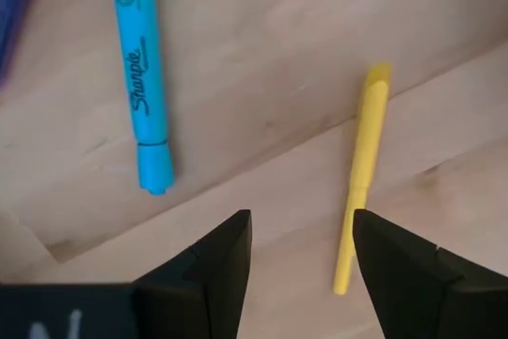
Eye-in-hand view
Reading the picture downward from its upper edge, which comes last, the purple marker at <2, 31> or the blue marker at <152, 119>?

the blue marker

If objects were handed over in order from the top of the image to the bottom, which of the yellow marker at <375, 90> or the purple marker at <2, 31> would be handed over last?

the yellow marker

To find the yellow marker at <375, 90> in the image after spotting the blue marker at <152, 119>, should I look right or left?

right

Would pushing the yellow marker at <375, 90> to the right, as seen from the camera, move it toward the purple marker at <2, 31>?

no

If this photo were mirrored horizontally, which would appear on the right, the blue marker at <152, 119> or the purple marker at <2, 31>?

the purple marker

